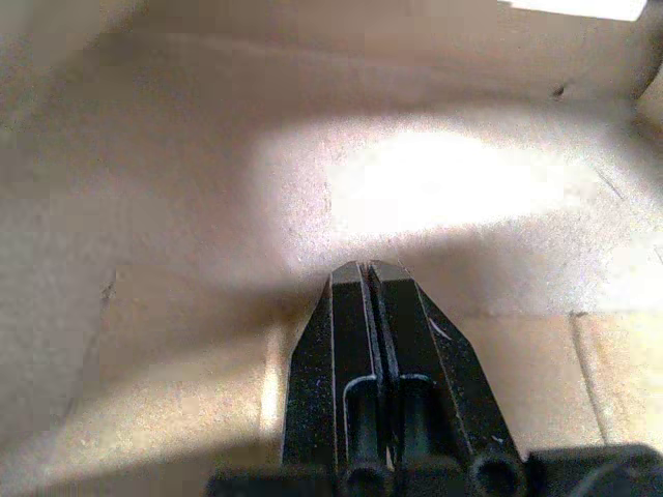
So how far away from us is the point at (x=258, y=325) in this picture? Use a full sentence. In camera coordinates, the point at (x=258, y=325) has a depth of 9.5 cm.
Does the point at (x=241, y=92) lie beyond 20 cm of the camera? no
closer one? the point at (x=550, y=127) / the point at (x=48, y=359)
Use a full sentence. Weighing the point at (x=550, y=127) against the point at (x=48, y=359) for camera distance, the nearer is the point at (x=48, y=359).
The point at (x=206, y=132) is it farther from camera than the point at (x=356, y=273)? yes
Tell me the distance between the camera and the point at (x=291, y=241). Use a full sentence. The distance from the camera to the point at (x=291, y=241) is 10.9 cm.
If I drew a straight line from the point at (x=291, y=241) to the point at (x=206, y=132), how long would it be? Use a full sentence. From the point at (x=291, y=241) to the point at (x=206, y=132) it is 4.3 cm.
